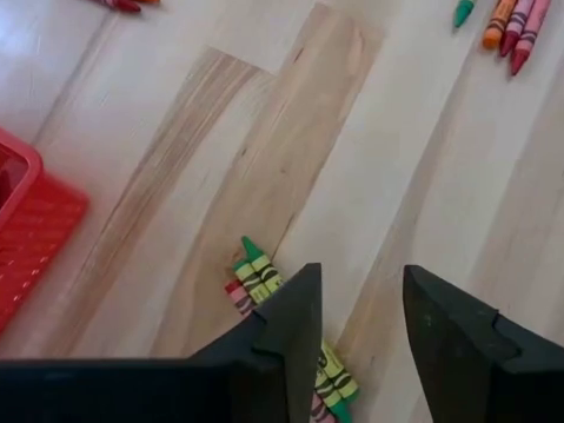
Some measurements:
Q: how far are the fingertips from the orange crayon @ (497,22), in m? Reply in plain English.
The orange crayon @ (497,22) is located 0.171 m from the end effector's fingertips.
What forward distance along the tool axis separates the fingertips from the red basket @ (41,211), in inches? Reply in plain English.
For the fingertips to be even with the red basket @ (41,211), the arm must advance 1.9 in.
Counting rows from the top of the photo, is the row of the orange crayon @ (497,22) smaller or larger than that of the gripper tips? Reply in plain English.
The row number is smaller for the orange crayon @ (497,22).
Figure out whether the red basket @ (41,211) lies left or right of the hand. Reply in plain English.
The lateral correction needed for the red basket @ (41,211) is to the left.
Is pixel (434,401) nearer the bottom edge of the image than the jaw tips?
Yes.
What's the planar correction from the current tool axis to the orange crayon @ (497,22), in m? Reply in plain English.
The alignment correction needed for the orange crayon @ (497,22) in the gripper's own frame is 0.079 m right and 0.082 m up.
